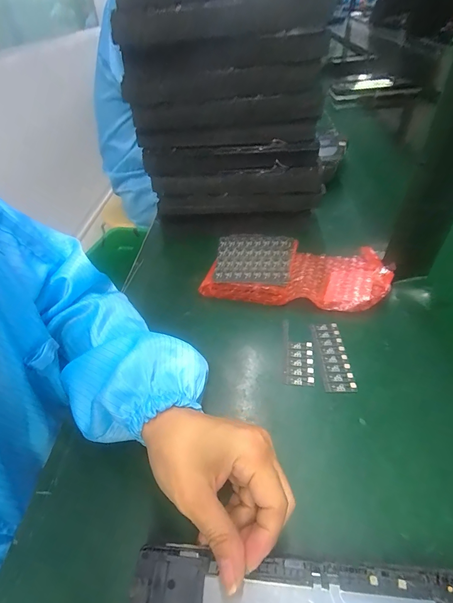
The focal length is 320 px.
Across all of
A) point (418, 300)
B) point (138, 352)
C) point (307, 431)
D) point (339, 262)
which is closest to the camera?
point (138, 352)

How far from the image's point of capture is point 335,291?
16.38 inches

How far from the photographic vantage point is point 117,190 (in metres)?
1.119

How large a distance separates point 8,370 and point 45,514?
120 mm

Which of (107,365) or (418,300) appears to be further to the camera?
(418,300)

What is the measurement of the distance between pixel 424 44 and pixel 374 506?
240.9cm

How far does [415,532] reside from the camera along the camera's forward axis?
0.216m

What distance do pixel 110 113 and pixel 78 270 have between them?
34.35 inches

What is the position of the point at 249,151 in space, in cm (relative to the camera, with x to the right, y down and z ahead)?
(2.8, -19.9, 48.1)

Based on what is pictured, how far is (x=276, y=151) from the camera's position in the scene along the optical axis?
47.8 cm

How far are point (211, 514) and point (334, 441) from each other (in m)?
0.138

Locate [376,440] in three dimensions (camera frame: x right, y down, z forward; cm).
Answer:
(12.6, 12.0, 27.1)

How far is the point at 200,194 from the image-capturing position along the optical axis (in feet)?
1.646

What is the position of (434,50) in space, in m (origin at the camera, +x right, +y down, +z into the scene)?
(1.025, -1.228, 1.923)

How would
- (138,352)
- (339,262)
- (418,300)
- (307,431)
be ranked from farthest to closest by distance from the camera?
1. (339,262)
2. (418,300)
3. (307,431)
4. (138,352)

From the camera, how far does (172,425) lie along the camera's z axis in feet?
0.684

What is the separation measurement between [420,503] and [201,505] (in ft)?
0.544

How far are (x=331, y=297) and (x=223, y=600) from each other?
325mm

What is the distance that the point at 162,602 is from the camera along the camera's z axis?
6.51 inches

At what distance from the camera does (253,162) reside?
489 millimetres

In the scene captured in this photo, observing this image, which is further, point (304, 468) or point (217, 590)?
point (304, 468)

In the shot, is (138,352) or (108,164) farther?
(108,164)

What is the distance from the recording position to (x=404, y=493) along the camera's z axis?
0.237 meters
